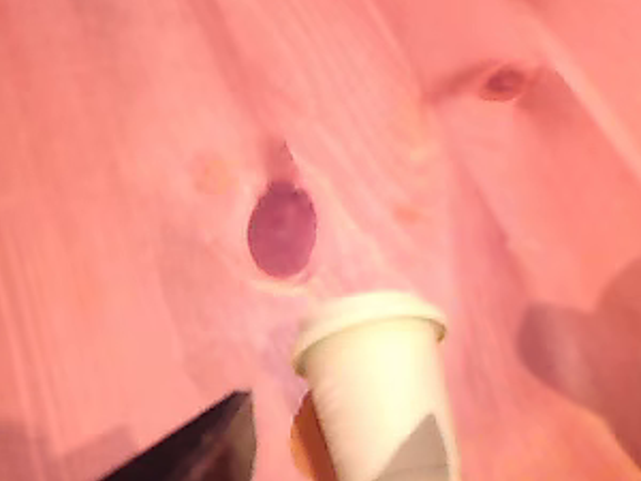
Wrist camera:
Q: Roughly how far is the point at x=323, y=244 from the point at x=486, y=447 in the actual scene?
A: Roughly 7.1 cm
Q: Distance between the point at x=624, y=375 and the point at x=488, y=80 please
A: Roughly 11.1 cm
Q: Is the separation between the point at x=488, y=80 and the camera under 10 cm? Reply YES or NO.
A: NO
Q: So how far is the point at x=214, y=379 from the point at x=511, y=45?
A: Roughly 15.2 cm
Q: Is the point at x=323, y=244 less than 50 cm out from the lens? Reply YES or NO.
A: YES
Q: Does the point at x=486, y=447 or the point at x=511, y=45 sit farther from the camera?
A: The point at x=511, y=45
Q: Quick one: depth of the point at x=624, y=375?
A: Roughly 23.7 cm
